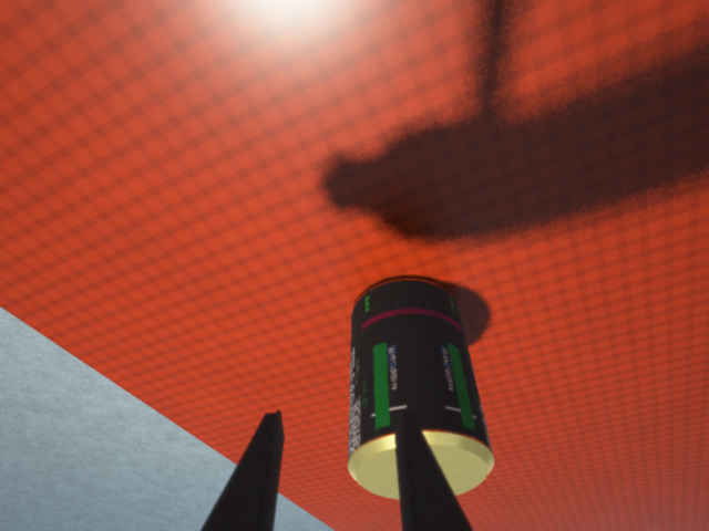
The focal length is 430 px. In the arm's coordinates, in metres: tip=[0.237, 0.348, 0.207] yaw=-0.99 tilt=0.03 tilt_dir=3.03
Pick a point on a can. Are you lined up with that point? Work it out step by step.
Can: at (415, 378)
Where the gripper would land: (349, 187)
Offset right in the image: about 0.037 m
Offset up in the image: about -0.062 m
Image right, in the arm's axes = (cos(yaw), sin(yaw)) = (cos(-0.99), sin(-0.99)) = (0.549, -0.836)
Image up, in the arm's axes = (-sin(yaw), cos(yaw)) = (0.836, 0.549)
Move = offset right * image right + offset up * image up = 0.037 * (0.549, -0.836) + (-0.062) * (0.836, 0.549) = (-0.032, -0.065) m
Target = tip + move = (0.237, 0.348) + (-0.032, -0.065) = (0.205, 0.283) m
Length of the move = sqrt((-0.032)^2 + (-0.065)^2) = 0.072 m
Lined up (within 0.02 m)? 0.072 >= 0.02, so no
